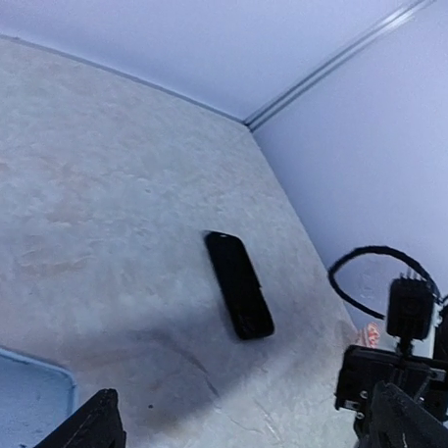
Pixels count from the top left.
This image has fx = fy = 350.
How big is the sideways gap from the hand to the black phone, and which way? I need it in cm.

0.5 left

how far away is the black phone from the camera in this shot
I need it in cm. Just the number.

45.4

